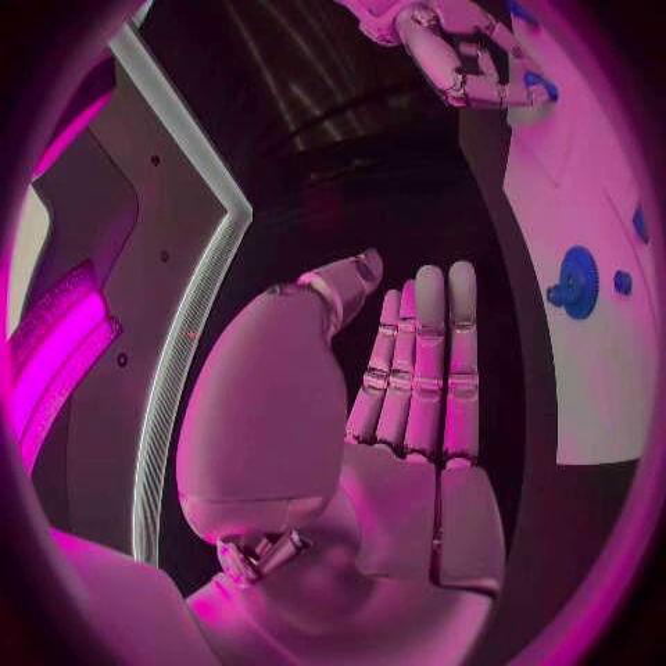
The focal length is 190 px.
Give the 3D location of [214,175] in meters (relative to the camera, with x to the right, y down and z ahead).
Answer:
(-1.047, -1.101, 1.204)

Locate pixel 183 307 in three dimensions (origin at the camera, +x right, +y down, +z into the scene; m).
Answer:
(-1.214, -0.167, 1.210)

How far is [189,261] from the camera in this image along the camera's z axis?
1.216 metres

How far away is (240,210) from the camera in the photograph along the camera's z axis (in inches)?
61.78

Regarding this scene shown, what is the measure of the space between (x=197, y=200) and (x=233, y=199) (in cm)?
37.7

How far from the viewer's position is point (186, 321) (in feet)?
4.004

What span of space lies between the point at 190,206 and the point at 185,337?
2.825 feet

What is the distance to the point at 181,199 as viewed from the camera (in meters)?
1.016

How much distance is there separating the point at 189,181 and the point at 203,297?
31.38 inches

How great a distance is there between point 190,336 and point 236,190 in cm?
116.2

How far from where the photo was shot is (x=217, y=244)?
140.8 cm

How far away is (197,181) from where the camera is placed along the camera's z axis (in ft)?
3.602

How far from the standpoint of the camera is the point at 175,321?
3.804ft

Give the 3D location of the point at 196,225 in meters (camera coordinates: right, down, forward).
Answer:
(-1.151, -0.719, 1.204)

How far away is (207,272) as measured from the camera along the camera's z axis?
53.20 inches

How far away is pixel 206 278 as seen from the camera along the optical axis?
52.97 inches
